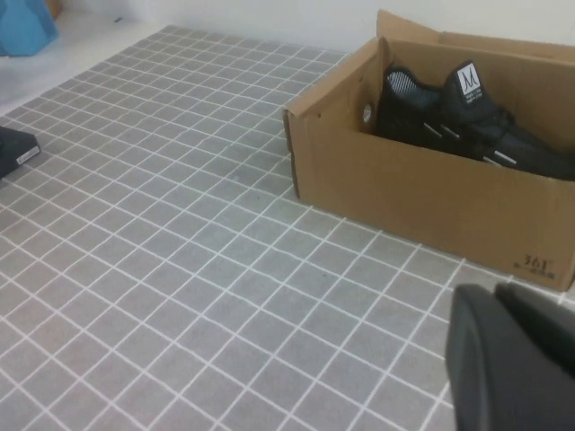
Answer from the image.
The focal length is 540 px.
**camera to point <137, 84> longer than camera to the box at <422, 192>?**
Yep.

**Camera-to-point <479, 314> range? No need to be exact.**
0.10 m.

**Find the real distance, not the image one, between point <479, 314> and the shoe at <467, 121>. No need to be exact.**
0.56 m.

